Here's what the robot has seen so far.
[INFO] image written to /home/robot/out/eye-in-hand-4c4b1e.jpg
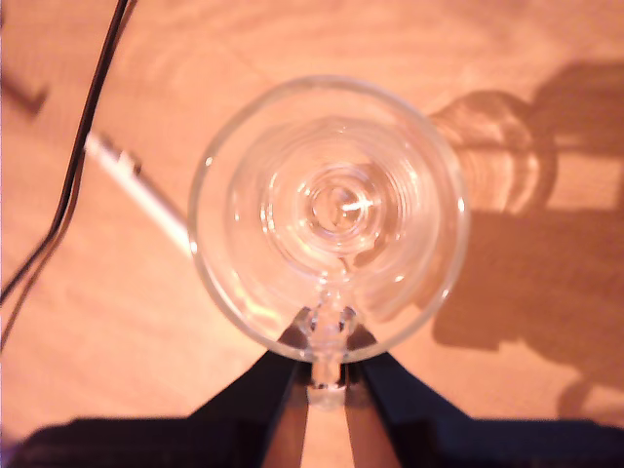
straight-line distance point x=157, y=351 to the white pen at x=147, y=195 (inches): 3.4
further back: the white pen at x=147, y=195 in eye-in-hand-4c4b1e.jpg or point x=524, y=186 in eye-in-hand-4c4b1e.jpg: white pen at x=147, y=195 in eye-in-hand-4c4b1e.jpg
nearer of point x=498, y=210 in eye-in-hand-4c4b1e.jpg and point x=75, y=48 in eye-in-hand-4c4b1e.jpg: point x=498, y=210 in eye-in-hand-4c4b1e.jpg
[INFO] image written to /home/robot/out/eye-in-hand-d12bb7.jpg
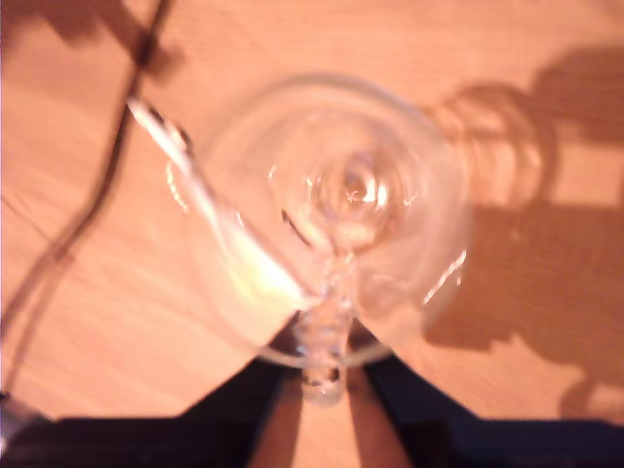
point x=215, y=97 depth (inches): 8.5
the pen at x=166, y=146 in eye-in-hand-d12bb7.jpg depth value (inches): 8.7
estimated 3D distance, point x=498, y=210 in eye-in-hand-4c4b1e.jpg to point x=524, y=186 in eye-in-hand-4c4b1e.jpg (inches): 0.6
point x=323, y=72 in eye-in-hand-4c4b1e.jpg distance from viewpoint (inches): 8.7
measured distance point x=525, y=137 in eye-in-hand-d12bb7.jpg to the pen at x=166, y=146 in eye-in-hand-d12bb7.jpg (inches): 6.5
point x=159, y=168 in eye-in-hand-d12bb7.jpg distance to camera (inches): 9.0
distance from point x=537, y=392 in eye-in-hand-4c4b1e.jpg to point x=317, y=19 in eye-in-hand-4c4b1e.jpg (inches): 8.1
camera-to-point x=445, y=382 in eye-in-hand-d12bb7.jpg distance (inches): 8.0
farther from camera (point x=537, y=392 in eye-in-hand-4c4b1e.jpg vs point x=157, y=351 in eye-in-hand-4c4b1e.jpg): point x=157, y=351 in eye-in-hand-4c4b1e.jpg
